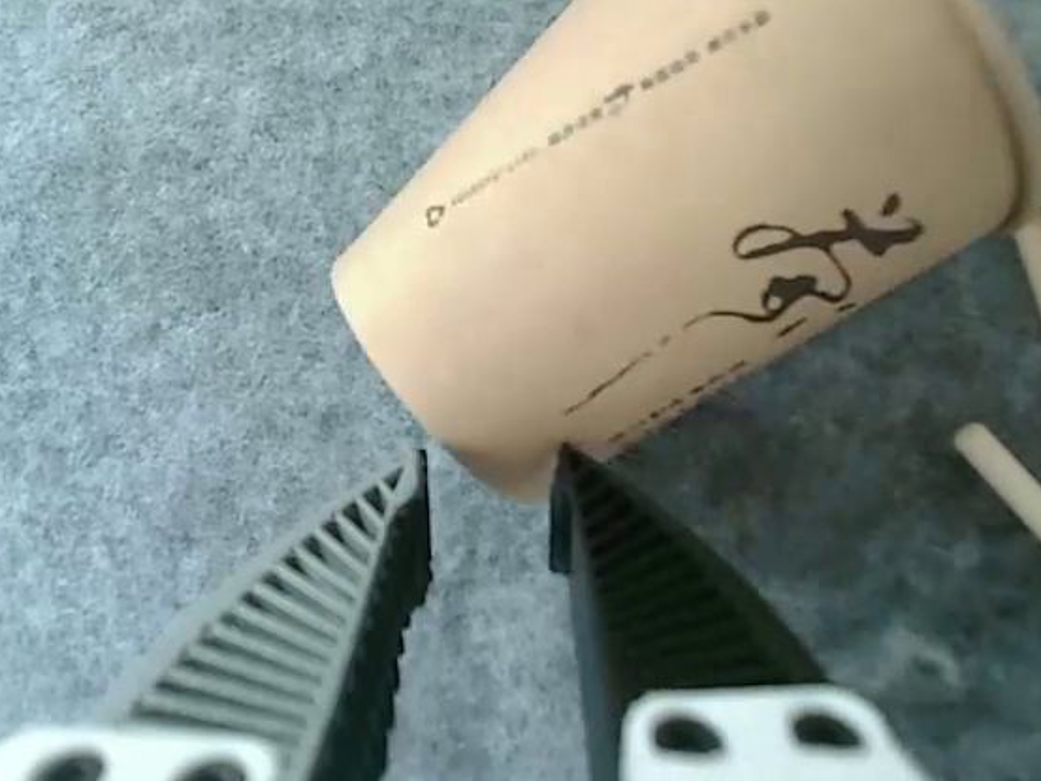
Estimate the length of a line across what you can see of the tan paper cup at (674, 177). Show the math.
Actual size ≈ 5.8 cm
Edges: (574, 3), (777, 355)
Size in pixels = √((777 − 574)² + (355 − 3)²) = 406 px
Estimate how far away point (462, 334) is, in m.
0.125
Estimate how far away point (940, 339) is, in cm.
14.9
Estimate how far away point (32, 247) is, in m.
0.206
